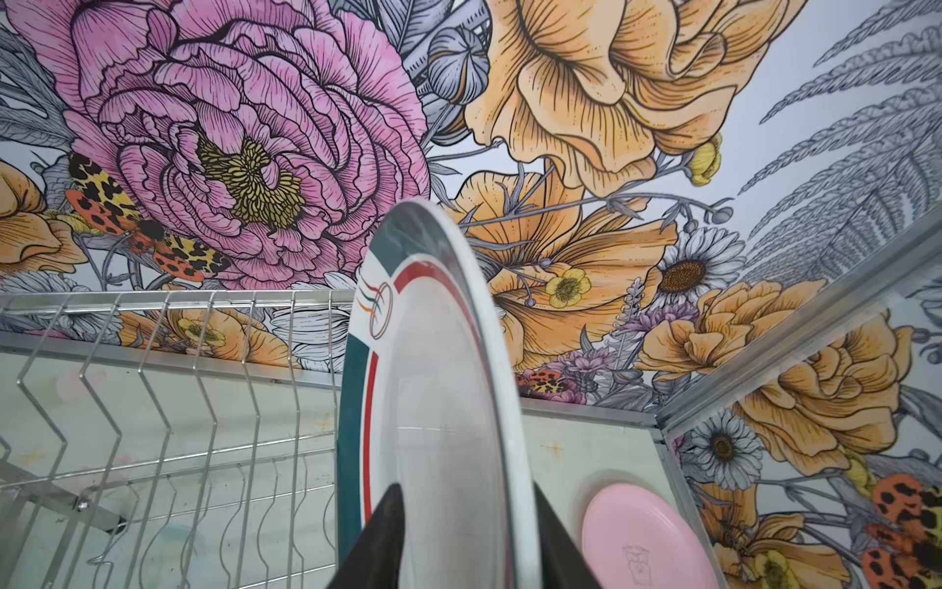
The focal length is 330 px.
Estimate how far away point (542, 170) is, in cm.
32.9
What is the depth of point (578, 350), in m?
0.53
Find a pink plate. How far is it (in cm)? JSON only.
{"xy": [642, 548], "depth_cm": 48.2}
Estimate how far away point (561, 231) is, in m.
0.38
